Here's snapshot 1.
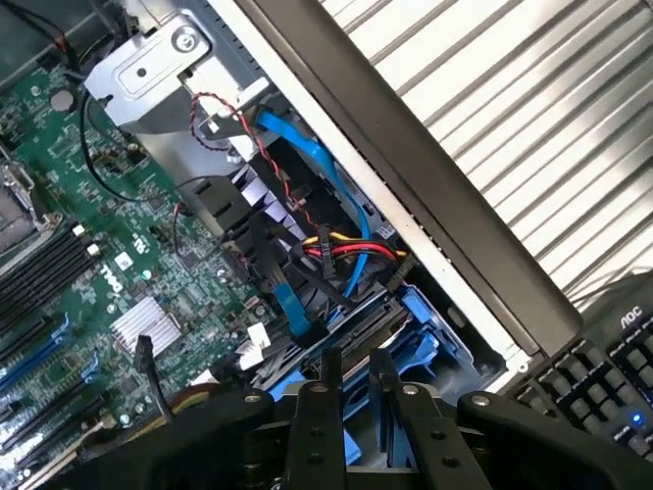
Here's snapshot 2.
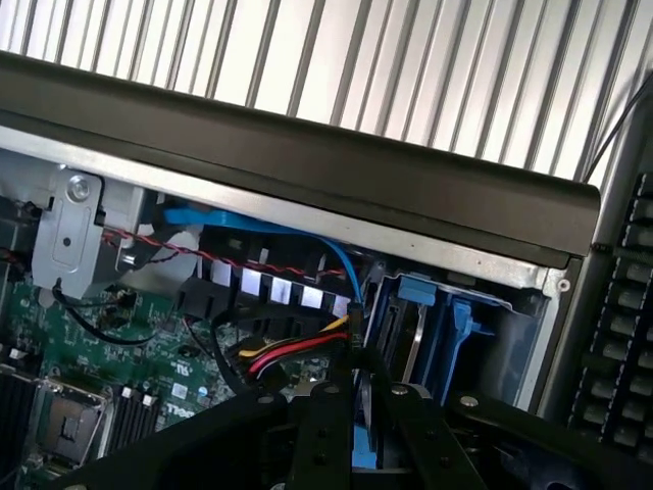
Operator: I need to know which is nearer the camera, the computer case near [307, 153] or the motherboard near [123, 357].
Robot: computer case
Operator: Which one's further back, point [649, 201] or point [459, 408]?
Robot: point [649, 201]
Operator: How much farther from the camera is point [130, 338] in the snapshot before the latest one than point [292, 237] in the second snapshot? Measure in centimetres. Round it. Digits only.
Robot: 10
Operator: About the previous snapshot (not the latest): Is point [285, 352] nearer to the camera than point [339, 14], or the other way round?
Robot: point [285, 352]
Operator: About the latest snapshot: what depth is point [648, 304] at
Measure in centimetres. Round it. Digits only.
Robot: 28
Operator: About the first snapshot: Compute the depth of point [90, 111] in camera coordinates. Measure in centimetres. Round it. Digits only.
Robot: 36
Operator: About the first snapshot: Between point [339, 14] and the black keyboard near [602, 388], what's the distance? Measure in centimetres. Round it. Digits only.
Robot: 41
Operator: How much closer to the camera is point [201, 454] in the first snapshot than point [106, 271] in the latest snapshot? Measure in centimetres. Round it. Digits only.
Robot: 20
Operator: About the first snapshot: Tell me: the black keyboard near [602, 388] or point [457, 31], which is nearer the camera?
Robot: black keyboard near [602, 388]
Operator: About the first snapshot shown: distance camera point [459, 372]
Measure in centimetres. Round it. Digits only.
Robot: 24
